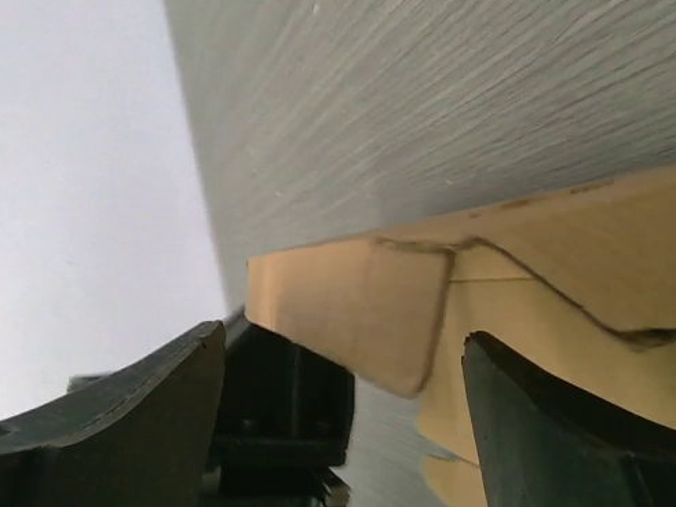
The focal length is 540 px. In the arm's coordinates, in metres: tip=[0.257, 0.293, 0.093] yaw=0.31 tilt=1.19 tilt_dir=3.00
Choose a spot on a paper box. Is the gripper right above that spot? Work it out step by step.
Paper box: at (364, 305)
Going straight down, the gripper lands at: (557, 291)
Offset right in the image: about 0.011 m (as if seen from straight overhead; perspective puts the point's pixel left of the landing spot)
Offset up in the image: about 0.018 m (as if seen from straight overhead; perspective puts the point's pixel below the landing spot)
Image right, in the arm's axes = (cos(yaw), sin(yaw)) = (cos(0.31), sin(0.31)) = (0.952, 0.305)
Image up, in the arm's axes = (-sin(yaw), cos(yaw)) = (-0.305, 0.952)
Move = offset right * image right + offset up * image up = 0.011 * (0.952, 0.305) + 0.018 * (-0.305, 0.952) = (0.005, 0.020) m
New position = tip + move = (0.257, 0.293) + (0.005, 0.020) = (0.262, 0.313) m
Length of the move = sqrt(0.005^2 + 0.020^2) = 0.021 m
Lined up (within 0.02 m)? 0.021 >= 0.02, so no
